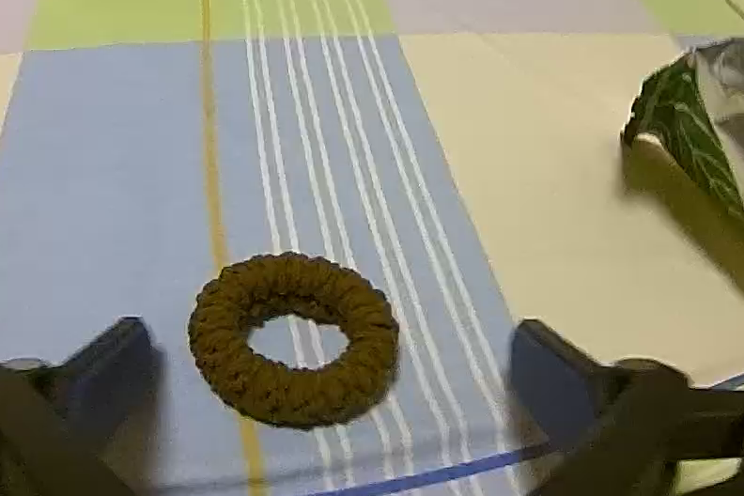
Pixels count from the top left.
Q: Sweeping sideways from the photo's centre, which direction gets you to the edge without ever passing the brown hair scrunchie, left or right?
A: right
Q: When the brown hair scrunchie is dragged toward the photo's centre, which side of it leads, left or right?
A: right
